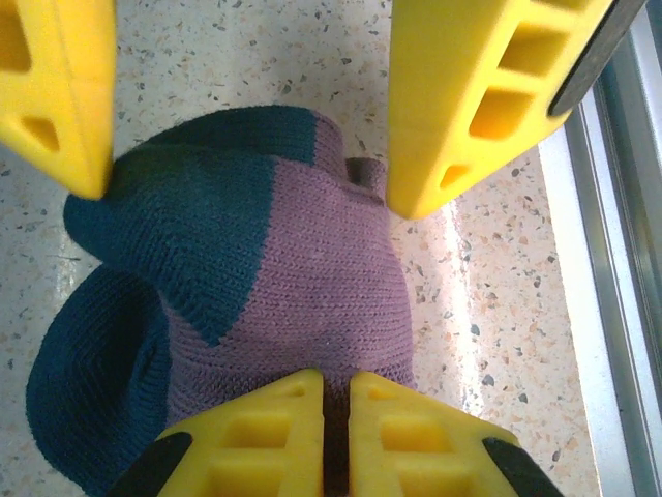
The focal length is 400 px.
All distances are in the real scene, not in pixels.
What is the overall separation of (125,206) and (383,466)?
0.206 feet

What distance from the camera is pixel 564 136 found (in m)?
0.168

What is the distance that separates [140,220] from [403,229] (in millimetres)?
88

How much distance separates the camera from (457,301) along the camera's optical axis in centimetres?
13.5

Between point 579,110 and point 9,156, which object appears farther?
point 579,110

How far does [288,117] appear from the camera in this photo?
97 mm

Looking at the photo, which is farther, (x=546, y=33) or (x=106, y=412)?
(x=106, y=412)

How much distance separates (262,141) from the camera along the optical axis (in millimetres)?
94

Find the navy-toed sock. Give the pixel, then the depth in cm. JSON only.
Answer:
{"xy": [269, 280], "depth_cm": 7.9}

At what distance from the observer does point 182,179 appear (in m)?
0.079

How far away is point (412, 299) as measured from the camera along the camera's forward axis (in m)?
0.134

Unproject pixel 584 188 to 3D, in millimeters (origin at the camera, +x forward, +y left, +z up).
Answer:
(165, -105, 24)

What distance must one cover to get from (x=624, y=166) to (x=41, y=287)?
8.68 inches

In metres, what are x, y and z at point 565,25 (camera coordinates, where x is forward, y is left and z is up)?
(0.065, -0.038, 0.036)

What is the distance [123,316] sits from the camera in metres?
0.106

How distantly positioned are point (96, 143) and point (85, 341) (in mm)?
58

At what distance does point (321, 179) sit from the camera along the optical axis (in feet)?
0.286

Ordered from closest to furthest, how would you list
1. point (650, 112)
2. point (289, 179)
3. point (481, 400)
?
point (289, 179) < point (481, 400) < point (650, 112)
